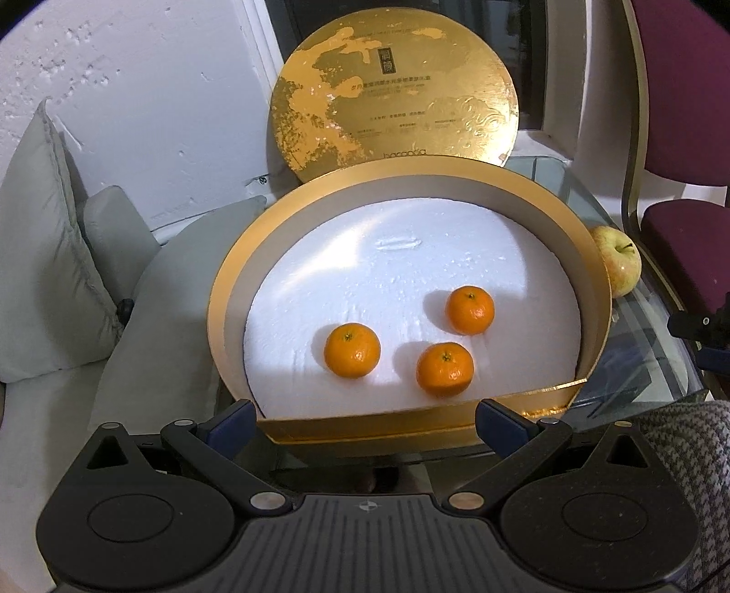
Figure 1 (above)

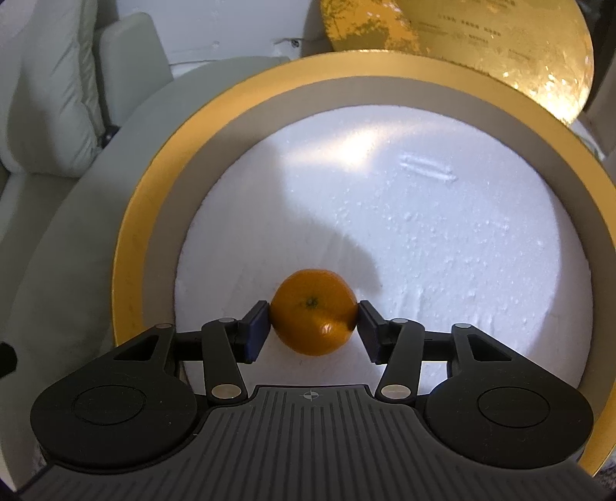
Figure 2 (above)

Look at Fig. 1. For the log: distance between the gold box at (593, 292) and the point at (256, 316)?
About 13.4 inches.
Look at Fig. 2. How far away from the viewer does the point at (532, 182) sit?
8.5 inches, roughly.
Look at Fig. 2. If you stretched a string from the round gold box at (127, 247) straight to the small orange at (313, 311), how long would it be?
Around 4.3 inches.
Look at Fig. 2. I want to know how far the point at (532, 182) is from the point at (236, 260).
10.9 inches or so.
